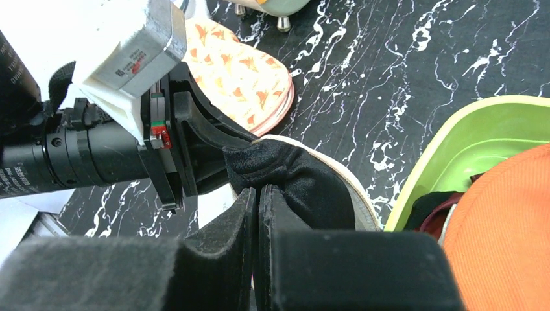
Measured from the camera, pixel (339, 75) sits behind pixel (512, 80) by 10.1 cm.
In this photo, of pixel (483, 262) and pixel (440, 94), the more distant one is pixel (440, 94).
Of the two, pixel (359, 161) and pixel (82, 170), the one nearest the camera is pixel (82, 170).
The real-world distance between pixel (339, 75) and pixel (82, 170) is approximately 37.1 cm.
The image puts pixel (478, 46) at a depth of 37.2 cm.
